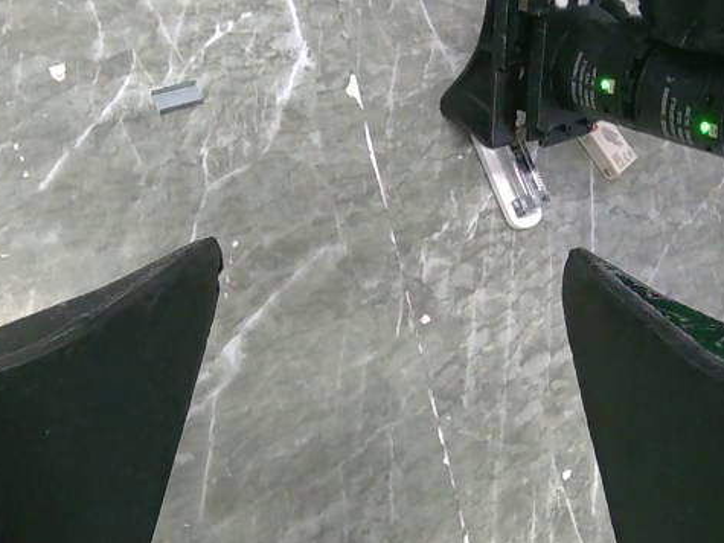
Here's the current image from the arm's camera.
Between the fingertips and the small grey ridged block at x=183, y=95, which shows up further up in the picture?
The small grey ridged block at x=183, y=95 is further up in the picture.
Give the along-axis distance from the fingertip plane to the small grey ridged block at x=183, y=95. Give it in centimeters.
Estimated 18.4 cm.
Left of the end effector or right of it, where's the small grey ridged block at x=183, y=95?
left
